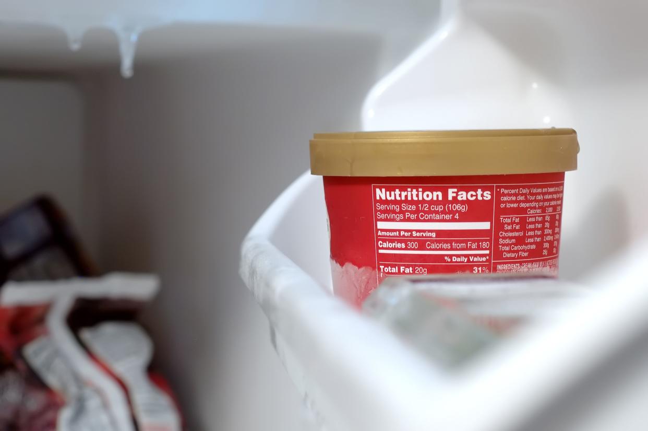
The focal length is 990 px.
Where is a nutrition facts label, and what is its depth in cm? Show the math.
Pixel: (466, 228)
Opposite edges: (374, 231), (560, 224)
Size in pixels = sqrt((560 - 374)**2 + (231 - 224)**2) = 186 px
Physical size ~ 7.0 cm
Depth = focal length * physical size / size in pixels = 990 * 7.0 / 186 = 37.3 cm
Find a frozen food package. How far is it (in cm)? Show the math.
Pixel: (466, 310)
Opposite edges: (367, 314), (588, 292)
Size in pixels = sqrt((588 - 367)**2 + (314 - 292)**2) = 222 px
Physical size ~ 6.3 cm
Depth = focal length * physical size / size in pixels = 990 * 6.3 / 222 = 28.1 cm
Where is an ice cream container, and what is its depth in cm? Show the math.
Pixel: (441, 202)
Opposite edges: (328, 212), (561, 190)
Size in pixels = sqrt((561 - 328)**2 + (212 - 190)**2) = 234 px
Physical size ~ 8.9 cm
Depth = focal length * physical size / size in pixels = 990 * 8.9 / 234 = 37.7 cm
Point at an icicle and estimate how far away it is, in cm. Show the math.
Pixel: (128, 49)
Opposite edges: (126, 77), (128, 28)
Size in pixels = sqrt((128 - 126)**2 + (77 - 28)**2) = 49 px
Physical size ~ 2.4 cm
Depth = focal length * physical size / size in pixels = 990 * 2.4 / 49 = 48.5 cm
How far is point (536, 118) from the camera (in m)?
0.469
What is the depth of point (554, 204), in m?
0.382
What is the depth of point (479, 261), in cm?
37.4
